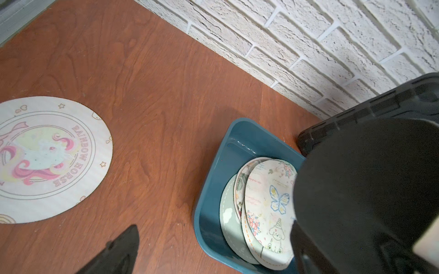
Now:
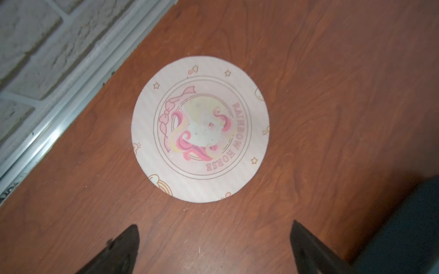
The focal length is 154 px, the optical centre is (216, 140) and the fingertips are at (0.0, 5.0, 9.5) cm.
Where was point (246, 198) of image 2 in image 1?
[103, 194]
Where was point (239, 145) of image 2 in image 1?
[86, 156]
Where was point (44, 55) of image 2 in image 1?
out of view
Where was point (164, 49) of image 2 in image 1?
out of view
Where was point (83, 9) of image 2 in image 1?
out of view
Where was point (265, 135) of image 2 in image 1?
[109, 143]
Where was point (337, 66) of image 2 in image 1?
[155, 88]
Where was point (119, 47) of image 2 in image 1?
out of view
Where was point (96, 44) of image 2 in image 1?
out of view
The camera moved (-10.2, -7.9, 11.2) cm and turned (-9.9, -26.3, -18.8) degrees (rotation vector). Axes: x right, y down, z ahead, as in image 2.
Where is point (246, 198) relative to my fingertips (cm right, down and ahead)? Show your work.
In image 1: (103, 194)
Lens distortion: small
With the camera's turn undone = (103, 194) rotated by (9.9, 26.3, 18.8) degrees = (185, 138)
Parallax in x = 185 − 246 = -61 px
Pixels from centre = 185 − 216 = -31 px
Depth = (focal length × move right − pixels from centre × move ahead) ÷ parallax = (154 × (-10.2) − (-31) × 11.2) ÷ (-61) = (-1570.8 − (-347.2)) ÷ (-61) = -1223.6 ÷ (-61) = 20.1 cm
Right of the camera ≈ 3.9 cm
Down from the camera ≈ 7.0 cm
Offset = (right, down, depth) − fingertips = (3.9, 7.0, 20.1) − (0.0, 5.0, 9.5) = (3.9, 2.0, 10.6) cm
Would closing now pinch that exact spot? no
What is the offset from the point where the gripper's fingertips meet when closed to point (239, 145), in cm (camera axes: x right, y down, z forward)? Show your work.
In image 1: (86, 156)
Lens distortion: small
With the camera's turn undone = (86, 156) rotated by (9.9, 26.3, 18.8) degrees = (181, 105)
Parallax in x = 181 − 239 = -58 px
Pixels from centre = 181 − 216 = -35 px
Depth = (focal length × move right − pixels from centre × move ahead) ÷ parallax = (154 × (-10.2) − (-35) × 11.2) ÷ (-58) = (-1570.8 − (-392)) ÷ (-58) = -1178.8 ÷ (-58) = 20.3 cm
Right of the camera = (x − centre x) × depth ÷ focal length = (239 − 216) × 20.3 ÷ 154 = 3.0 cm
Down from the camera = (y − centre y) × depth ÷ focal length = (145 − 140) × 20.3 ÷ 154 = 0.7 cm
Offset = (right, down, depth) − fingertips = (3.0, 0.7, 20.3) − (0.0, 5.0, 9.5) = (3.0, -4.3, 10.8) cm
Would closing now pinch that exact spot? no
